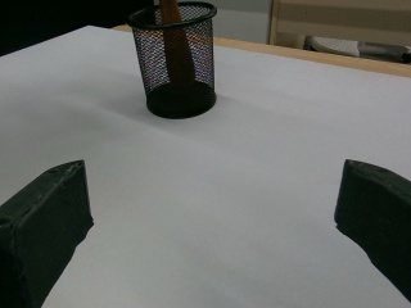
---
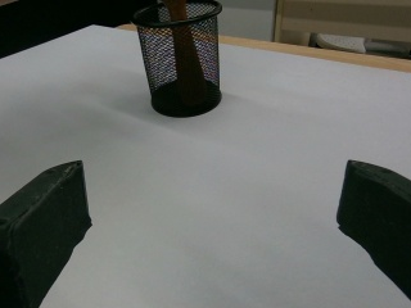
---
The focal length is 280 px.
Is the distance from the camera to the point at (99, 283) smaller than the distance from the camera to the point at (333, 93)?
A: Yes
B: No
A: Yes
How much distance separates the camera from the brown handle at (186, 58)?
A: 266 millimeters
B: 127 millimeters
A: 266 millimeters
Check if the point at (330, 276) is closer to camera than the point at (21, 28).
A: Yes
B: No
A: Yes
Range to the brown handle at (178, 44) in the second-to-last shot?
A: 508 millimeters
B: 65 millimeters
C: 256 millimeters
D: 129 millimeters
C: 256 millimeters
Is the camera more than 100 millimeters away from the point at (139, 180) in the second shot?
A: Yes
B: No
A: Yes
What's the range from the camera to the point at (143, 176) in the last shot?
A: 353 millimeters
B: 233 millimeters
B: 233 millimeters
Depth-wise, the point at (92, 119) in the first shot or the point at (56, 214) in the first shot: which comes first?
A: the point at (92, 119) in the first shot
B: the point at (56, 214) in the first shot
B: the point at (56, 214) in the first shot
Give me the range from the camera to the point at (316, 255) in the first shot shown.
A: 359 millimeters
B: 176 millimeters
B: 176 millimeters
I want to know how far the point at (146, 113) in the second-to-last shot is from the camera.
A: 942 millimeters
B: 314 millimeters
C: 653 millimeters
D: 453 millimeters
B: 314 millimeters
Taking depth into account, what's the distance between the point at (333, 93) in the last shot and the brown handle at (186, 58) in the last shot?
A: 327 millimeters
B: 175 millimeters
B: 175 millimeters
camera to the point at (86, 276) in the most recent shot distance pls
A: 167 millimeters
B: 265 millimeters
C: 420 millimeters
A: 167 millimeters
